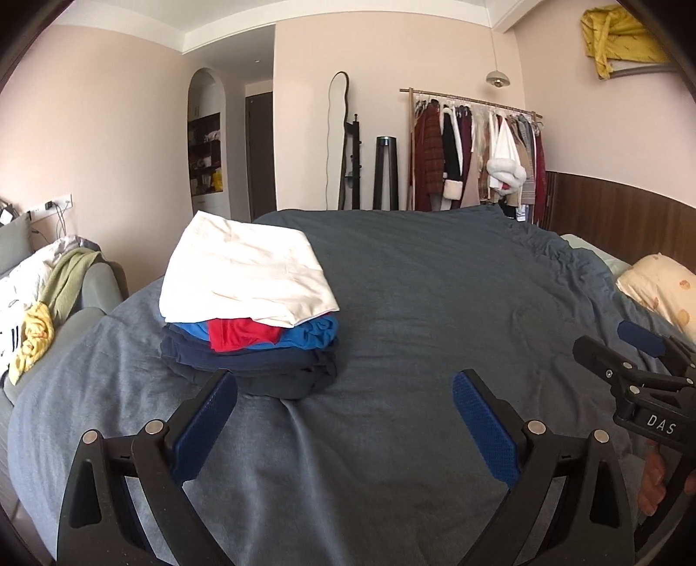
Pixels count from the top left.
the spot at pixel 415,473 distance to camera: 8.9 inches.
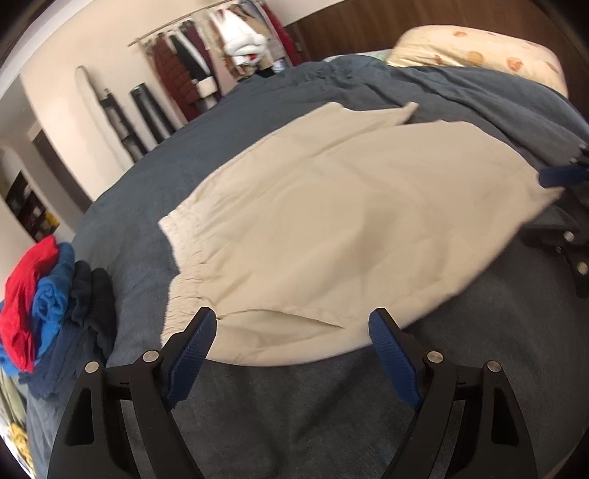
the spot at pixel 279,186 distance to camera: 8.8 inches.
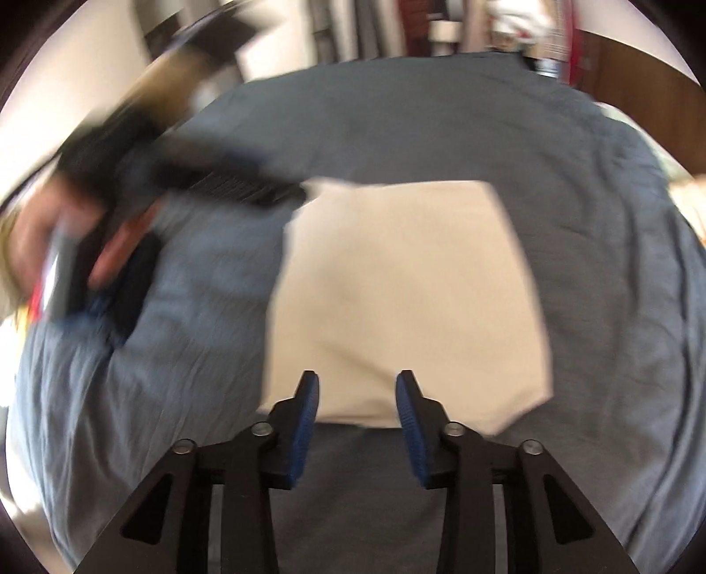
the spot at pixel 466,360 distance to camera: 6.7 inches.
